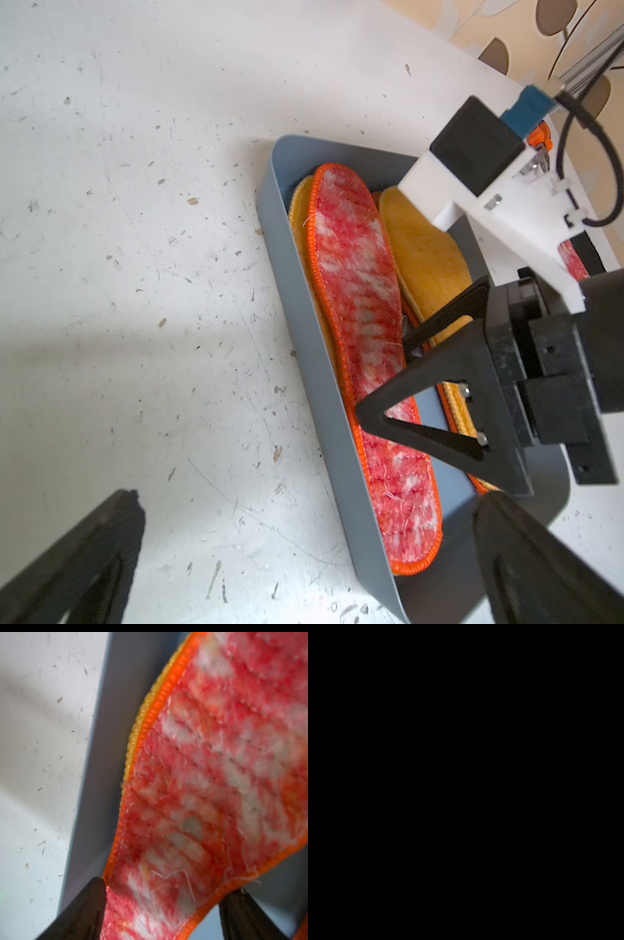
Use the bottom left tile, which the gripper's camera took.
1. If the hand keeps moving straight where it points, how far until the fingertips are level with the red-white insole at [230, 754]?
About 1.1 cm.
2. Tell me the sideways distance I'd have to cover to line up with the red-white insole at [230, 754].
3.0 cm right.
